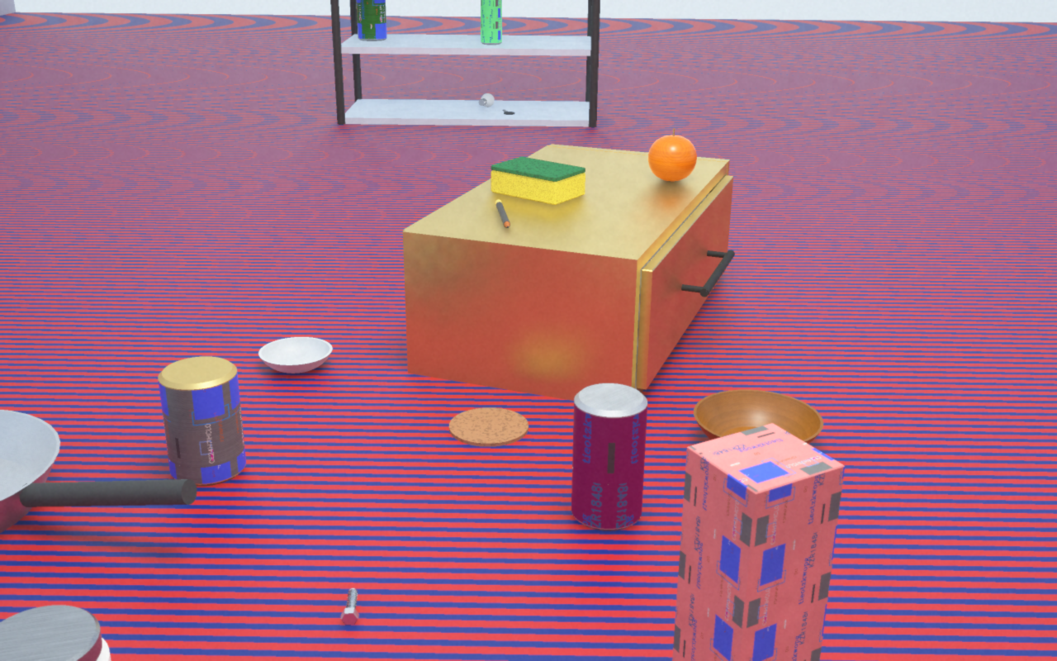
Tell me the distance between the camera and the sponge at (538, 180).
Answer: 138 cm
Can you tell how far the bowl at (296, 354) is from the camera?
Answer: 137 cm
Tell me how far it is between the bowl at (296, 354) and the bolt at (350, 608).
Answer: 55 cm
Say the depth of the bolt at (350, 608).
Answer: 87 cm
Is point (732, 463) further away from the camera than the can at (609, 456)?
Answer: no
How far is it from the sponge at (538, 180) over to point (120, 430)?
Answer: 58 cm
At what distance from the camera does point (1001, 134) appear?
Answer: 269 cm
What is the true 3D distance from the can at (609, 456) to point (174, 466)?
Answer: 43 cm
